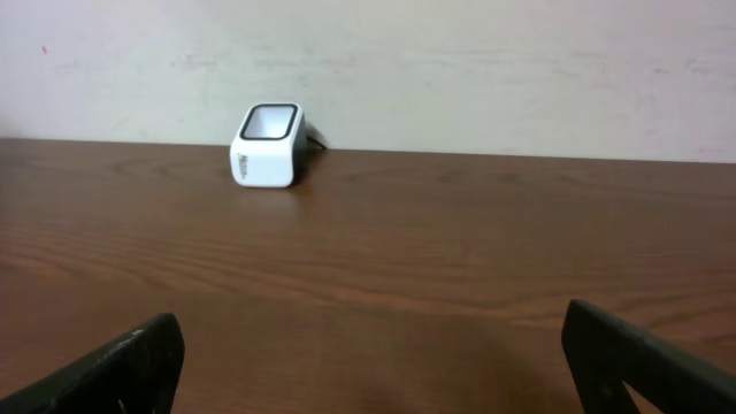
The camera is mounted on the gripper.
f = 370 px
> Teleop check — nudging the hand 0.3 m forward, would it still be short of the small scanner?
yes
> Sideways move to line up with the small scanner, please. Give it in metres.
left: 0.127 m
